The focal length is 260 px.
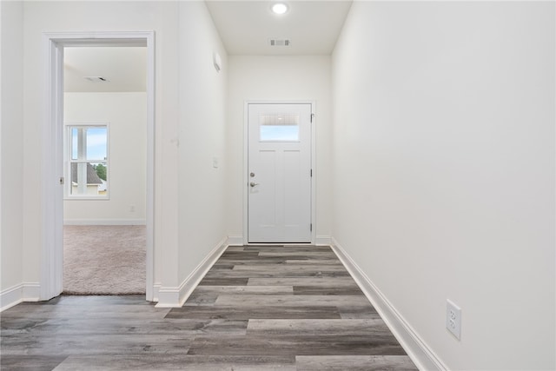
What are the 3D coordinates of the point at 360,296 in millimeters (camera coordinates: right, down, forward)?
(634, 859, 2041)

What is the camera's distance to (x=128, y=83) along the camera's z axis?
196 inches

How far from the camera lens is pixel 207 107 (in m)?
2.67

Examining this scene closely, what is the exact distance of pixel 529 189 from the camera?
0.74 metres

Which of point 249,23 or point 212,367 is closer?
point 212,367

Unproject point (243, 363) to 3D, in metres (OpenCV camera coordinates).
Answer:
(-0.17, 0.88, 1.30)

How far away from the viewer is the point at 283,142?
12.2 ft

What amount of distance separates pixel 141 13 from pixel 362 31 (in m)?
1.76

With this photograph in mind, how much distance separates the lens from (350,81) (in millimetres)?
2660

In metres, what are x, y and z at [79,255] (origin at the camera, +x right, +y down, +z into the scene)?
(-2.37, 0.83, 3.16)

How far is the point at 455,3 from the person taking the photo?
103cm

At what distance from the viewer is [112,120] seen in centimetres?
542

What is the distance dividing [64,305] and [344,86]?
10.3 feet

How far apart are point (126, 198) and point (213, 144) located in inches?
140

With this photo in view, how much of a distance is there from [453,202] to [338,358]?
937mm

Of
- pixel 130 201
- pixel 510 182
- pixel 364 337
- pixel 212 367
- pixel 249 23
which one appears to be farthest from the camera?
pixel 130 201

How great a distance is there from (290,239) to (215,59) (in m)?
2.47

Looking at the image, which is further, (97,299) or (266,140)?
(266,140)

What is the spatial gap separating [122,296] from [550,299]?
7.81 ft

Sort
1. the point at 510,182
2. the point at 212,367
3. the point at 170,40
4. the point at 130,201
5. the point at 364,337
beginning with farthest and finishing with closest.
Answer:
the point at 130,201
the point at 170,40
the point at 364,337
the point at 212,367
the point at 510,182

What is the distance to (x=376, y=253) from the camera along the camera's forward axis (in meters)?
1.92

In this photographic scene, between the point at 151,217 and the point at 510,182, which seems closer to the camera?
the point at 510,182

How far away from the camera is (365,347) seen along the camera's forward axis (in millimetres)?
1423
